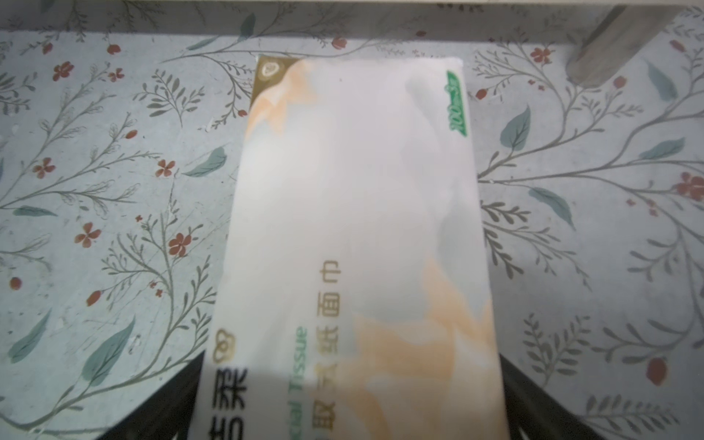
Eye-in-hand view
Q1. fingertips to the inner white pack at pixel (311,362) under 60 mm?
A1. Yes

